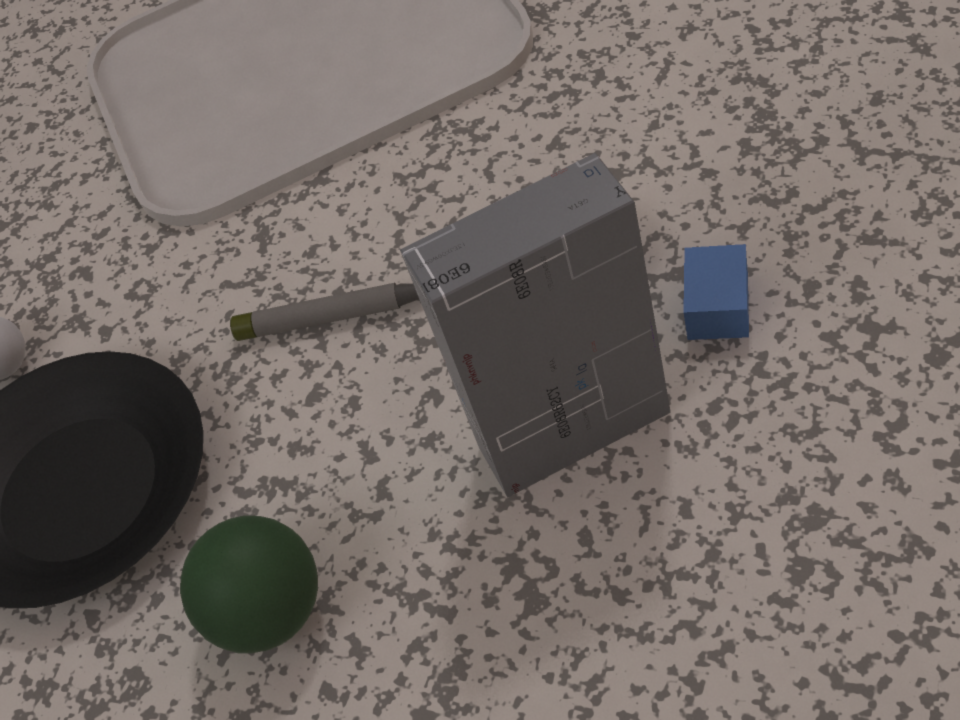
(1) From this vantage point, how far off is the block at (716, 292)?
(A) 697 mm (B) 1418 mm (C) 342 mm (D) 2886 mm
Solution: A
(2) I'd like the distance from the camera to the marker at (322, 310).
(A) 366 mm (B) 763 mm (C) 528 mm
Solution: B
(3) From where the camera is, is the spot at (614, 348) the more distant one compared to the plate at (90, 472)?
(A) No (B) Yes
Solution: A
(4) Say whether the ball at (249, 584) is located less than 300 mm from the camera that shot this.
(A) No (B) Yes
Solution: A
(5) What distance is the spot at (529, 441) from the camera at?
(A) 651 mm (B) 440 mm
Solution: A
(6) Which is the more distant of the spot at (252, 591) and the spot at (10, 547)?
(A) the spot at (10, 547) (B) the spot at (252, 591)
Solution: A
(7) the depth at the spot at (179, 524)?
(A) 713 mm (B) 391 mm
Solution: A
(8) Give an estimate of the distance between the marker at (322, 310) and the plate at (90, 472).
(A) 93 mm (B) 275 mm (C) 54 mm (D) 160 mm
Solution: D
